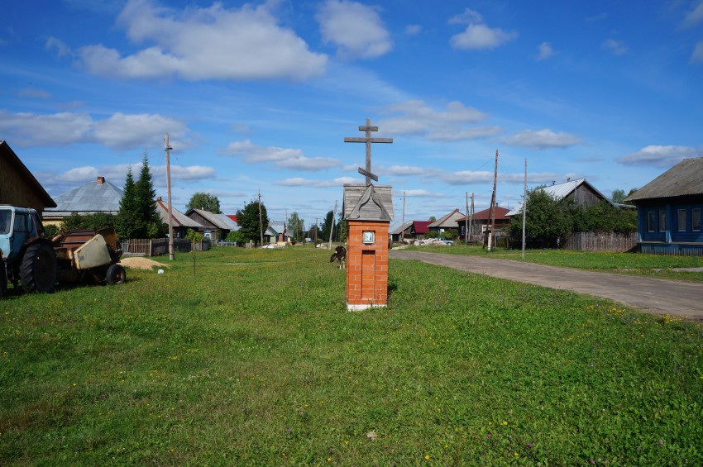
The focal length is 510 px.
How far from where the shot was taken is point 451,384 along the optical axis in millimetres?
6766

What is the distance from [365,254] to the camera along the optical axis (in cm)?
1242

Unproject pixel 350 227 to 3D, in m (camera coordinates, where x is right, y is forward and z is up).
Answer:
(-0.03, 12.32, 0.14)

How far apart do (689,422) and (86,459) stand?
579 centimetres

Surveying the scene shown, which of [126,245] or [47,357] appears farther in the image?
[126,245]

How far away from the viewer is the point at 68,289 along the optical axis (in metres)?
16.3

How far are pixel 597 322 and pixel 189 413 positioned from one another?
6657 mm

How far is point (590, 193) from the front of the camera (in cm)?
4947

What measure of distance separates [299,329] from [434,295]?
392 cm

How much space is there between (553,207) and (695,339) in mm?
38180

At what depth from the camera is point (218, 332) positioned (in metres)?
10.5

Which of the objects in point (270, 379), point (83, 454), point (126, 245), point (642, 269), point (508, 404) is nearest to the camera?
point (83, 454)

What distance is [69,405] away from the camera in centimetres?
616

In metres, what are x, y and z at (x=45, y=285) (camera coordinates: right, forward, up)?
(-8.79, 14.60, -1.50)

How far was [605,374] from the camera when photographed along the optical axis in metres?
6.24

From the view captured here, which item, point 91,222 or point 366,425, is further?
point 91,222

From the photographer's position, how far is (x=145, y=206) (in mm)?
44656

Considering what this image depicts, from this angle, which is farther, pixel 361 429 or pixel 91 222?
pixel 91 222

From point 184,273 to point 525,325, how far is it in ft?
64.1

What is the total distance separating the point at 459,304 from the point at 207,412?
6.80m

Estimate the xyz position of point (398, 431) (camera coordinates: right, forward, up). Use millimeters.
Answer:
(514, 5586, -2176)

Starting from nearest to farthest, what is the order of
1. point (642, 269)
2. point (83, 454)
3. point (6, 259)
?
point (83, 454), point (6, 259), point (642, 269)

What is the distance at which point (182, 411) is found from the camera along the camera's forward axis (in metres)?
6.18
